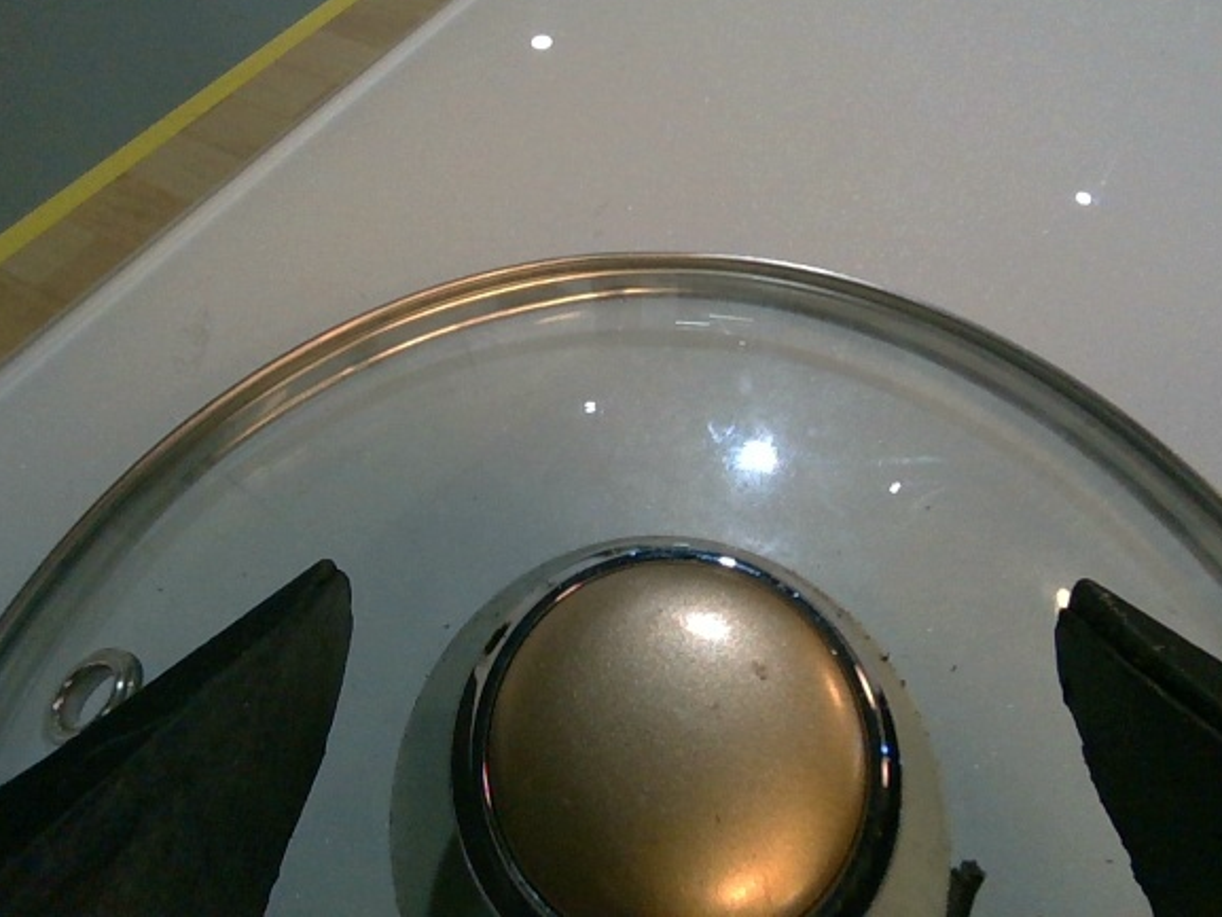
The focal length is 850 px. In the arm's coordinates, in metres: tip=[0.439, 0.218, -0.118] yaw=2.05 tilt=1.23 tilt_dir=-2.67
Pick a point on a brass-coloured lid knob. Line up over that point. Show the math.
Brass-coloured lid knob: pixel (678, 750)
Going straight down, the gripper lands at: (697, 598)
Error right in the picture: about -0.003 m
Error up in the picture: about -0.022 m
Picture right, in the arm's axes = (cos(yaw), sin(yaw)) = (cos(2.05), sin(2.05)) = (-0.461, 0.887)
Picture up, in the arm's axes = (-sin(yaw), cos(yaw)) = (-0.887, -0.461)
Move = error right * picture right + error up * picture up = -0.003 * (-0.461, 0.887) + (-0.022) * (-0.887, -0.461) = (0.021, 0.007) m
New position = tip + move = (0.439, 0.218) + (0.021, 0.007) = (0.460, 0.225) m
Distance to move = sqrt(0.021^2 + 0.007^2) = 0.022 m
Lined up to begin with (within 0.02 m)? 0.022 >= 0.02, so no
